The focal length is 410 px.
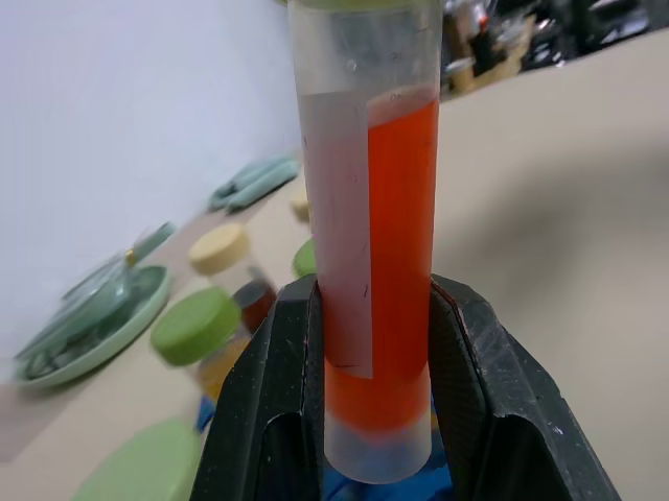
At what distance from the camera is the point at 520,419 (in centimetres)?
5.6

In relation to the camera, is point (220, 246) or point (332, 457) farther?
point (220, 246)

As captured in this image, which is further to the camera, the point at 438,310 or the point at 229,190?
the point at 229,190

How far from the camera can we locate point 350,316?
8.5 centimetres

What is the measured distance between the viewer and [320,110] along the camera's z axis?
0.07 metres

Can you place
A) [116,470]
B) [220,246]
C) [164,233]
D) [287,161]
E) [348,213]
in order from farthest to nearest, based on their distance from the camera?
1. [287,161]
2. [164,233]
3. [220,246]
4. [116,470]
5. [348,213]

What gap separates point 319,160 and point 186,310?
0.358 feet

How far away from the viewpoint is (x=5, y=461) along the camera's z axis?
36.8 centimetres

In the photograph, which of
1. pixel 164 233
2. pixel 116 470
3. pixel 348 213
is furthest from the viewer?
pixel 164 233

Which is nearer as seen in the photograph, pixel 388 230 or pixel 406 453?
pixel 388 230

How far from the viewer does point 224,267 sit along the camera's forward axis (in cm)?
22.1

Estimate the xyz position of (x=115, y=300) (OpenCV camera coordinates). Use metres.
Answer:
(-0.254, 0.056, 0.472)

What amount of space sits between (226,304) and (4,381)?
0.54 metres

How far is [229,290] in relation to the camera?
228 mm

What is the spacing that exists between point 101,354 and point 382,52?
474 millimetres

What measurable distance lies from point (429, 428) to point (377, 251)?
0.182ft

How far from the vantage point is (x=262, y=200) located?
70.4cm

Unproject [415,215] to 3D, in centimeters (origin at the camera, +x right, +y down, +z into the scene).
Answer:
(1.5, -0.7, 7.7)

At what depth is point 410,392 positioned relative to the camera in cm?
9.3

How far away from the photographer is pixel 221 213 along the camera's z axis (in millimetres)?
754

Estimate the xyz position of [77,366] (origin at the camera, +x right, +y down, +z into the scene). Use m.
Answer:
(-0.272, 0.122, 0.429)

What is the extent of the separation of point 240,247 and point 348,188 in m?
0.16

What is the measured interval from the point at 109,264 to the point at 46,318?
0.439 feet
